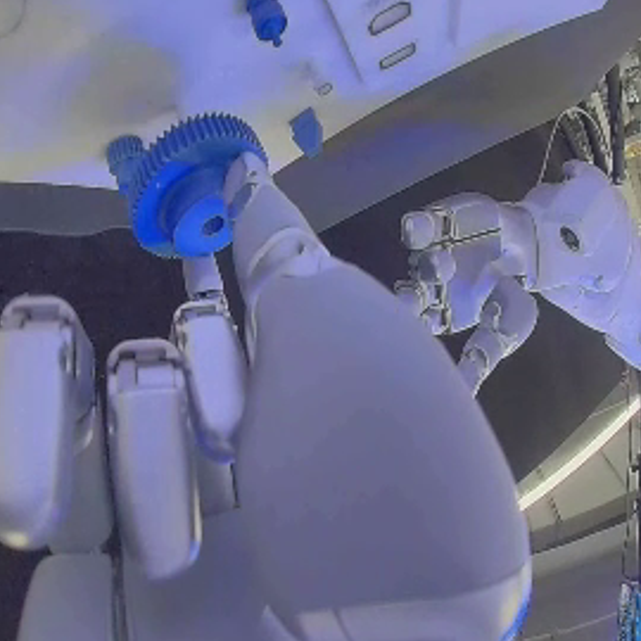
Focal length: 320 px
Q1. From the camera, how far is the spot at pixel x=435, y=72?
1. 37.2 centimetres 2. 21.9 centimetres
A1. 2

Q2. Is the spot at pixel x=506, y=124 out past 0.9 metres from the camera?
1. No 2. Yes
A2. 1

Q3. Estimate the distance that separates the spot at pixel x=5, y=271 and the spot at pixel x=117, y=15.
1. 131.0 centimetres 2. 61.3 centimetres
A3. 2

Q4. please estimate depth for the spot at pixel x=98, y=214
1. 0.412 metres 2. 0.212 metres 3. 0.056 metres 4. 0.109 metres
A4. 2

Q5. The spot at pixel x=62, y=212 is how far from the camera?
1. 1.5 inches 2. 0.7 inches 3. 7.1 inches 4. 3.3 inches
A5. 3

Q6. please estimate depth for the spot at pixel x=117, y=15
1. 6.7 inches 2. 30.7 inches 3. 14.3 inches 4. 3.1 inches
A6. 4

